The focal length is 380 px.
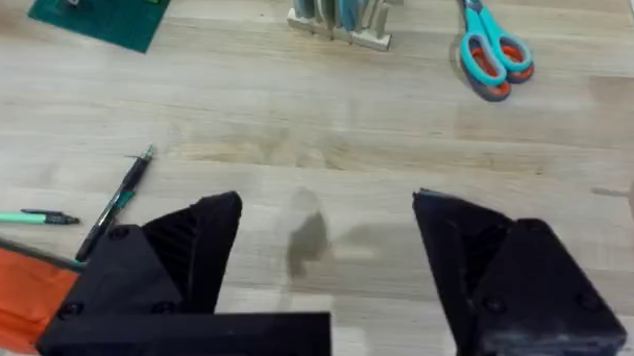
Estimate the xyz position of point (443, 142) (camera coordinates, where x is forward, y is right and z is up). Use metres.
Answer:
(0.436, 0.146, 0.041)

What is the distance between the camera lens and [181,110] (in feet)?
1.49

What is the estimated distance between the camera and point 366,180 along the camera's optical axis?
42.9cm

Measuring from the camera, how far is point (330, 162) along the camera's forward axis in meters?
0.43

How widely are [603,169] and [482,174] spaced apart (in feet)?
0.45

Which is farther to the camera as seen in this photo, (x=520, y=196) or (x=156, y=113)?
(x=156, y=113)

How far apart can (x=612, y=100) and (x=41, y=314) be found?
2.068ft

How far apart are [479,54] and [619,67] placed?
177mm

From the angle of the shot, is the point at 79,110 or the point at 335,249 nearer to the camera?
the point at 335,249

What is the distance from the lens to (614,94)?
0.44 m

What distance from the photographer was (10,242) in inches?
16.82

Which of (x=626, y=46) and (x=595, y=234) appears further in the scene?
(x=626, y=46)

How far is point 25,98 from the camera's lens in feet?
1.52

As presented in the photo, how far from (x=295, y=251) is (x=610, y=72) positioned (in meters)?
0.43

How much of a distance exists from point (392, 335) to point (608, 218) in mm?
270

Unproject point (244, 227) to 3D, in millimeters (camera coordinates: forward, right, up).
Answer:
(423, -80, -55)

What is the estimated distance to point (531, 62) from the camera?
0.43 metres

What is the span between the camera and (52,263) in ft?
1.36

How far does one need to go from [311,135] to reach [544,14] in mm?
330

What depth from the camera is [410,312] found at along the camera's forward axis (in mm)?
400

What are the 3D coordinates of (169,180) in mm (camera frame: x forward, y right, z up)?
(436, -167, -3)
